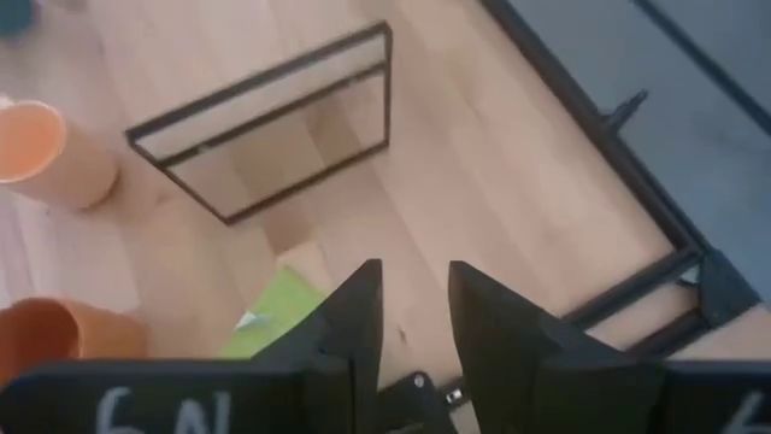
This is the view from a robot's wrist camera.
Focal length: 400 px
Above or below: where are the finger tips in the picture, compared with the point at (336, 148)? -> below
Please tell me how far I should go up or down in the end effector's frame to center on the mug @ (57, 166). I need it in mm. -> 26 down
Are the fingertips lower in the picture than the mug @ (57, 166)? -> yes
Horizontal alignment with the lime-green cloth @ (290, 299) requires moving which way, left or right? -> left
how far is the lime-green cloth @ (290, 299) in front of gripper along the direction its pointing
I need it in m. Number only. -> 0.243
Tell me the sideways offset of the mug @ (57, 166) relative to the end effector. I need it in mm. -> 316 to the left
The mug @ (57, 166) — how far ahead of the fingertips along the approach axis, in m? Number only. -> 0.258
